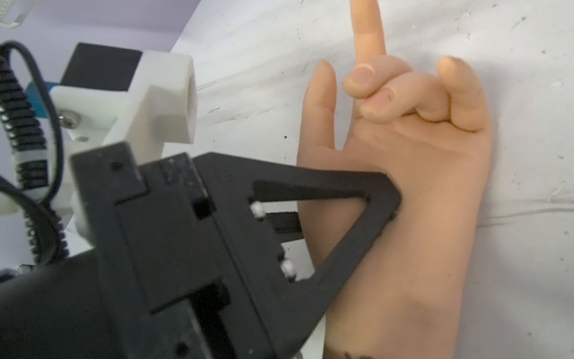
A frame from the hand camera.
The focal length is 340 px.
(1) Which of point (243, 302) and point (395, 320) is at the greater distance from the camera?
Solution: point (395, 320)
(2) What distance separates point (493, 220) from the camera? Give it in centimeters. Digits only.
Solution: 13.2
(3) Please tell me whether point (373, 118) or point (342, 153) is farther from the camera.
Solution: point (342, 153)
(4) In this picture, how far from the camera is point (368, 302)? Give it in centimeters. Digits only.
Solution: 12.4
(5) Distance from camera to point (425, 355): does it exceed 20 centimetres? Return a boolean.
Solution: false
(6) Report the point-to-point distance between point (243, 302) and point (493, 220). Give it in centimeters. Digits only.
Solution: 10.9
